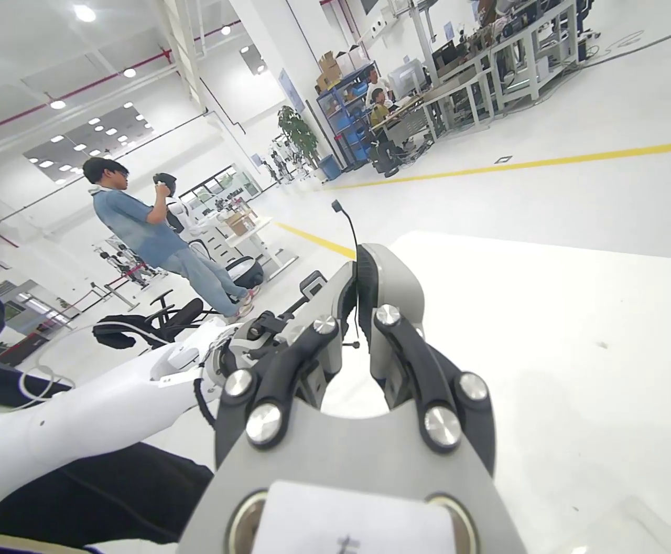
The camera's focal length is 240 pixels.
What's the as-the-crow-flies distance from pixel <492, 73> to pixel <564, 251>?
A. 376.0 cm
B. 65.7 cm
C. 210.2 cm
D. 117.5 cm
A
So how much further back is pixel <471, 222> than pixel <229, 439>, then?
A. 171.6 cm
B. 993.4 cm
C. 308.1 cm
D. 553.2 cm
A
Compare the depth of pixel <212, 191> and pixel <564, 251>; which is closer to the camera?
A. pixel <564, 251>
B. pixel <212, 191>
A
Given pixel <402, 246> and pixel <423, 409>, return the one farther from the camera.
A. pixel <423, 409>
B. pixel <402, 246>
B
